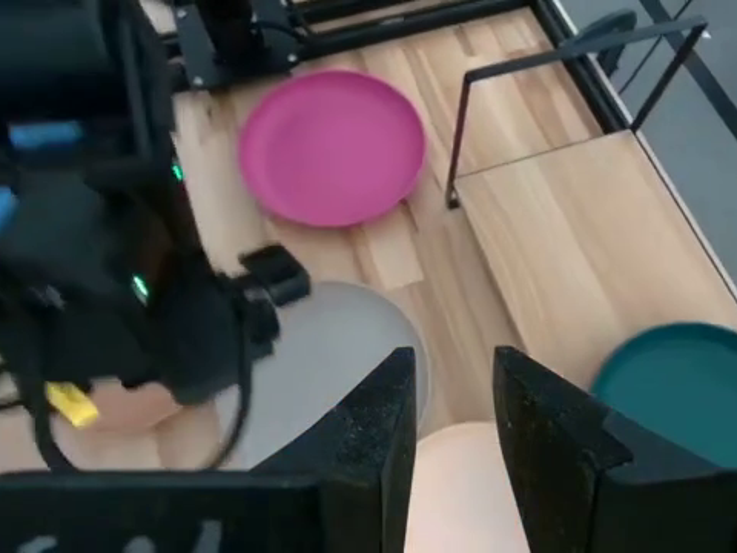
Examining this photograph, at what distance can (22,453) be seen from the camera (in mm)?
451

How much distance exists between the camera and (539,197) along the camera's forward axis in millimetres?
470

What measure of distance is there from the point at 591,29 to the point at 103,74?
0.549m

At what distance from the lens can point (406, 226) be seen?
20.32 inches

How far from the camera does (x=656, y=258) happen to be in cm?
44.3

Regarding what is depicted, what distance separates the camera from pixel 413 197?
529 mm

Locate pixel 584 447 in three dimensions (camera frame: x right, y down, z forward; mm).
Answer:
(28, 22, 61)

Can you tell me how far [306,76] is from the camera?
1.851 ft

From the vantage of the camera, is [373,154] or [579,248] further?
[373,154]

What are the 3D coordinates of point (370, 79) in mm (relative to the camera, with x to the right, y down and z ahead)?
(4, -221, 560)

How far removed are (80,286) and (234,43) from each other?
1.481ft

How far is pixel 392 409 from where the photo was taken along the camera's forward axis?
0.075 meters

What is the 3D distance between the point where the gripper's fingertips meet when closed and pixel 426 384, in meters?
0.354

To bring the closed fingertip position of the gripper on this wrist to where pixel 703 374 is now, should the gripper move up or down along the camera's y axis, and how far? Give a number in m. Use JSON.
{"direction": "down", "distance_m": 0.058}

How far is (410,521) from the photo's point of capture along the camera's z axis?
0.410 meters

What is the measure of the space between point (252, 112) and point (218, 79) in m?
0.067

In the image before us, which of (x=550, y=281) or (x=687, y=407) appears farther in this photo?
(x=550, y=281)

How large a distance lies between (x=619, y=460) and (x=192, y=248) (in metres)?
0.271

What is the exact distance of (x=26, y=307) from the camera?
0.203 metres

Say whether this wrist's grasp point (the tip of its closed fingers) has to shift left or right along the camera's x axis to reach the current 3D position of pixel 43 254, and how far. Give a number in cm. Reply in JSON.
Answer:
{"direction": "left", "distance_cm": 13.9}

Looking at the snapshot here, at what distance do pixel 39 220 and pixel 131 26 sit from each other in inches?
3.51

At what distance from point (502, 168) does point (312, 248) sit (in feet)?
0.678

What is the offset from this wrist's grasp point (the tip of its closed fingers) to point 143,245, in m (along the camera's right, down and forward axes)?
(-0.119, -0.033, 0.121)

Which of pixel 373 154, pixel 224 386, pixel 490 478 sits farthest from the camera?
pixel 373 154

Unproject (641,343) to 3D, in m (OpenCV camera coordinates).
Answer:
(0.217, 0.053, 0.378)

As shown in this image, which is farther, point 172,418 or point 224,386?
point 172,418

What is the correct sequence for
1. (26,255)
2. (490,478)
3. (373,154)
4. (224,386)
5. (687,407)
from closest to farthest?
(26,255) < (224,386) < (687,407) < (490,478) < (373,154)
